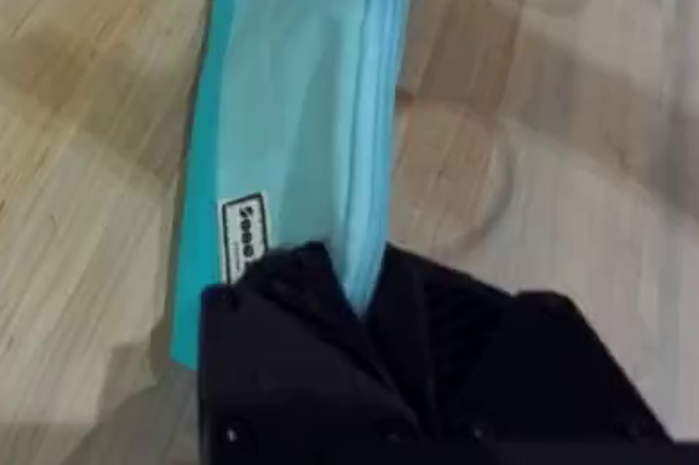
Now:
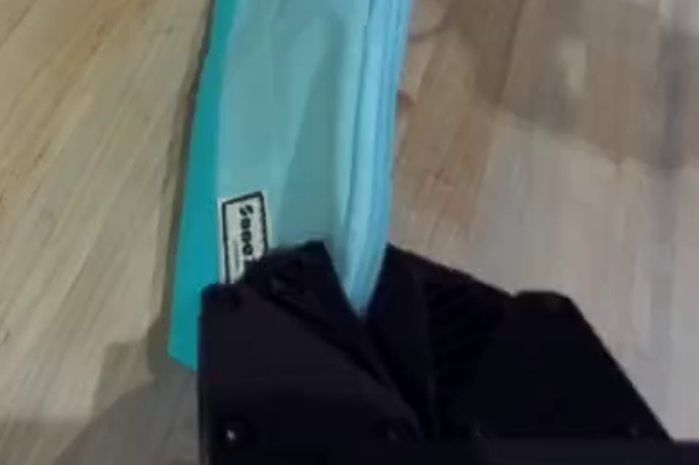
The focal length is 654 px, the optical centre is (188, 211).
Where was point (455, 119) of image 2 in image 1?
[457, 116]
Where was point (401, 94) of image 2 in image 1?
[401, 92]
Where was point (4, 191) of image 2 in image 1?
[6, 197]
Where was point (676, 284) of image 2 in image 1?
[682, 278]
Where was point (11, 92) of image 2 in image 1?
[12, 98]
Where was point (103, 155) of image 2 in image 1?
[104, 159]
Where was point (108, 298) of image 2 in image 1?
[111, 302]
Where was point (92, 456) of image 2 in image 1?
[97, 460]
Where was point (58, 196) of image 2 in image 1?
[59, 201]
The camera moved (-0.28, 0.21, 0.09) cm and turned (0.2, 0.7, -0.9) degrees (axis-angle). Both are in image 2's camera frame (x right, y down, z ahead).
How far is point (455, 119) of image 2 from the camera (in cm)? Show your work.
Match in image 1: (457, 116)
Lens distortion: small
Corrected for the turn = (457, 116) rotated by (-0.2, -0.7, 0.9) degrees = (449, 123)
Disparity in x = 449 - 455 = -6 px, too small to triangulate
Estimated depth ≈ 33.6 cm
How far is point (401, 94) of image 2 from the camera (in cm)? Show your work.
Match in image 1: (401, 92)
Lens distortion: small
Corrected for the turn = (401, 92) rotated by (-0.2, -0.7, 0.9) degrees = (394, 98)
Disparity in x = 394 - 401 = -7 px, too small to triangulate
Estimated depth ≈ 33.2 cm
